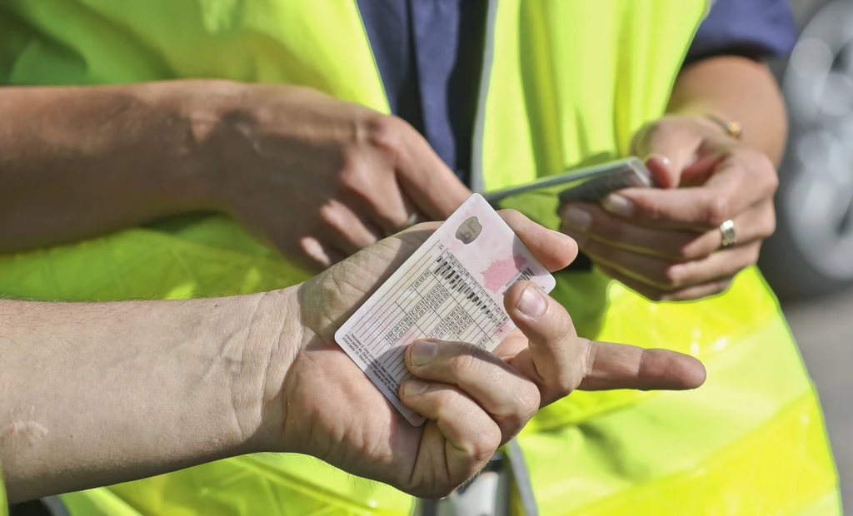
Query: What's the depth to the grey electronic device at (571,188)? Reply in plain English.
Result: The image puts the grey electronic device at (571,188) at a depth of 591 millimeters.
Query: What's the depth to pixel (591,289)? Reply in plain English.
Result: The image puts pixel (591,289) at a depth of 635 millimeters.
Query: What's the depth to the driving licence card at (441,296)? Reply in plain English.
Result: The image puts the driving licence card at (441,296) at a depth of 527 millimeters.
Query: What's the depth to pixel (712,275)? Reply in plain English.
Result: The image puts pixel (712,275) at a depth of 646 millimeters.
Query: What's the depth to pixel (508,197)? Reply in plain English.
Result: The image puts pixel (508,197) at a depth of 584 millimeters.
Query: What's the depth to pixel (376,132)? Reply in plain English.
Result: The image puts pixel (376,132) at a depth of 578 millimeters.
Query: How far apart are the grey electronic device at (571,188) and the driving licence card at (441,296) in real space, point to point? Reply in plain English.
Result: The direct distance between the grey electronic device at (571,188) and the driving licence card at (441,296) works out to 104 millimeters.
